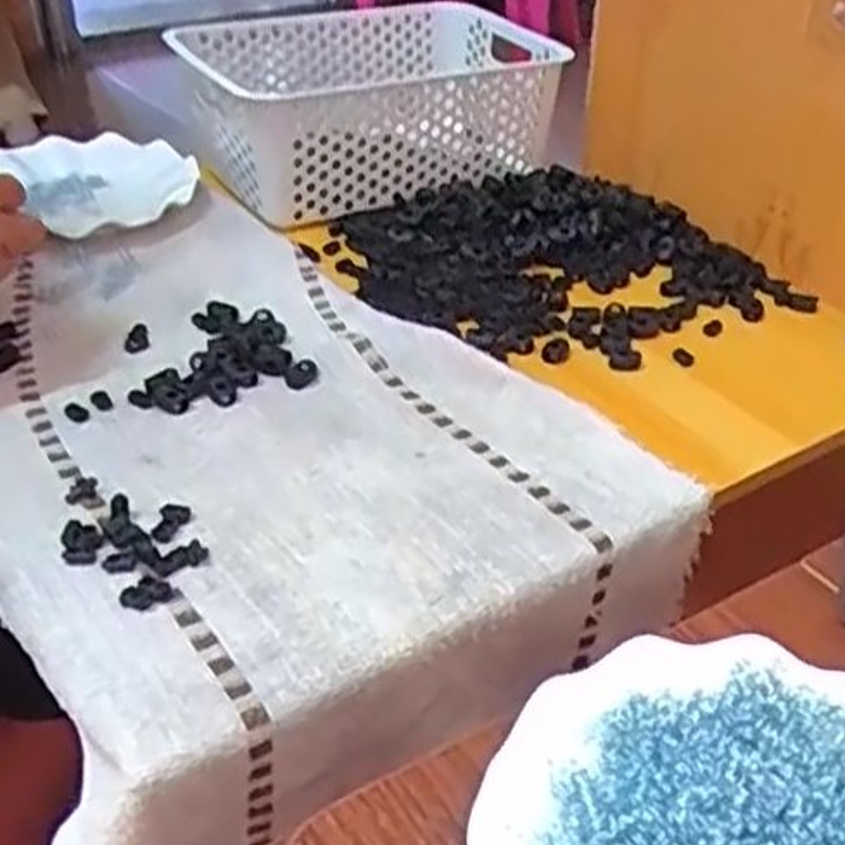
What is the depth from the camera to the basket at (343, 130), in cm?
93.2
